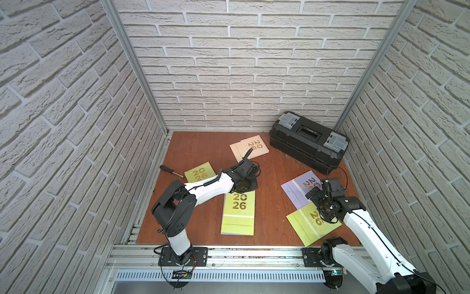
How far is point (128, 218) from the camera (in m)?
0.887
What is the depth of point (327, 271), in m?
0.732
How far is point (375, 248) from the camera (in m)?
0.460
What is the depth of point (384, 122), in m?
0.838
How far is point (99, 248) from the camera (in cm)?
70.1
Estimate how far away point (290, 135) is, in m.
0.995
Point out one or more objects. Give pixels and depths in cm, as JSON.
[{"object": "black plastic toolbox", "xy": [319, 147], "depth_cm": 92.8}, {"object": "black handled screwdriver", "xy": [164, 167], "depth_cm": 102.4}]
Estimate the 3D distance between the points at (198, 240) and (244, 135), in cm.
69.4
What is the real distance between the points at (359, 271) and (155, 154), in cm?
115.2
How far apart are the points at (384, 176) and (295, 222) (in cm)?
47.4
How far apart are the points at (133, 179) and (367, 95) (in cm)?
131.6
